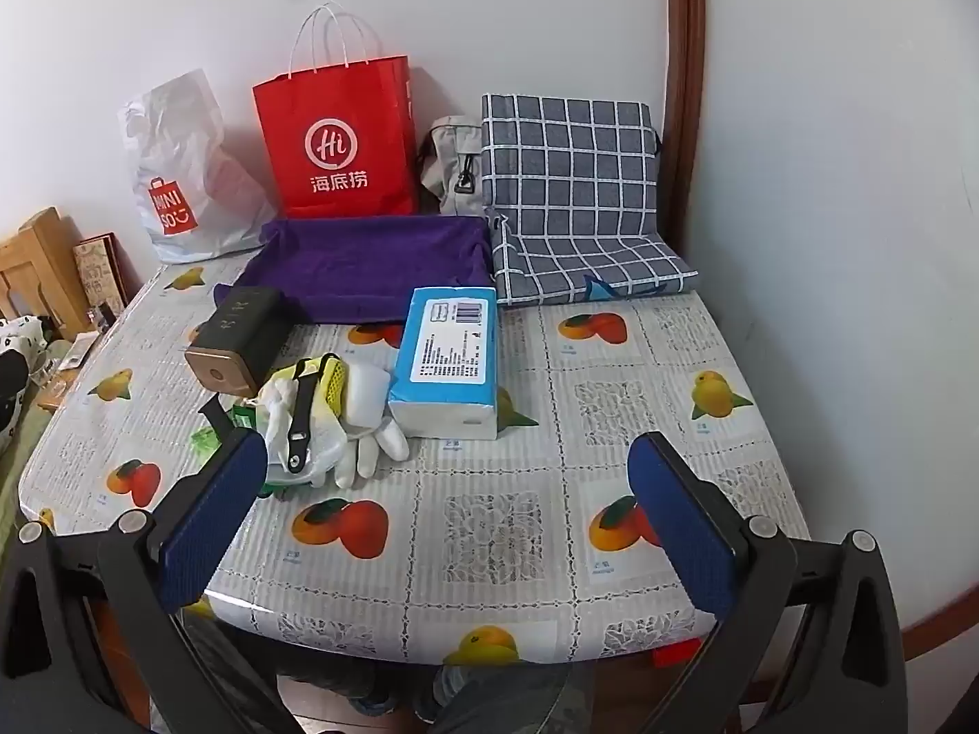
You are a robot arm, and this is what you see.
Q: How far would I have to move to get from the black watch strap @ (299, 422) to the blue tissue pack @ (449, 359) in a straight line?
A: 14.4 cm
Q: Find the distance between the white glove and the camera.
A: 35.3 cm
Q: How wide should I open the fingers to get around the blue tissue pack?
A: 9.1 cm
